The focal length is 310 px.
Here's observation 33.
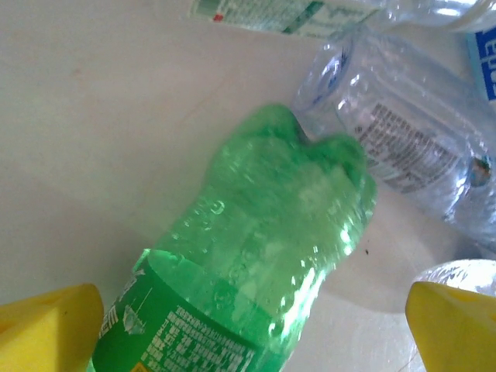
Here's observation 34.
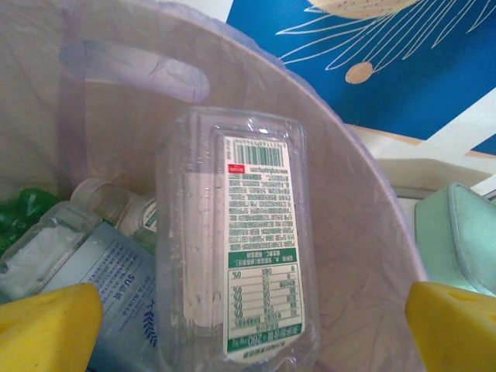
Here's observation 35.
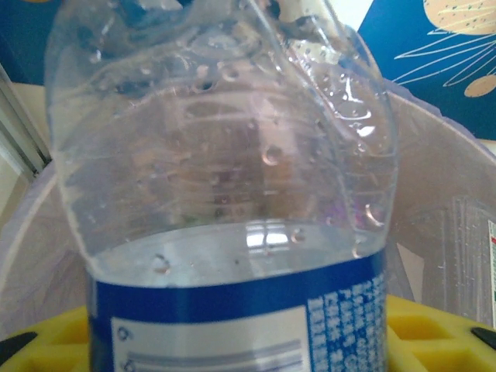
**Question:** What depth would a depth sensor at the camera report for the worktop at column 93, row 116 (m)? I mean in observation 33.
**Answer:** Close to 0.121m.

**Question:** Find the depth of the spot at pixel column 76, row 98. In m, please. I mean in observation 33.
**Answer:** It's 0.118m away.

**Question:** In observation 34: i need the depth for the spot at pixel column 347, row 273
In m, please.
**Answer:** It's 0.172m away.

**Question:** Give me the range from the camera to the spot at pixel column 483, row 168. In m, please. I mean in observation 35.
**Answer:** Close to 0.183m.

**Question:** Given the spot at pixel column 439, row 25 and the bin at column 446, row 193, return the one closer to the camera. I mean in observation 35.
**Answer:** The bin at column 446, row 193 is the nearer one.

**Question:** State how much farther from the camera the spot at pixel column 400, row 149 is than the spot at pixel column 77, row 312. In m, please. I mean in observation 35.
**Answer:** Depth difference is 0.139m.

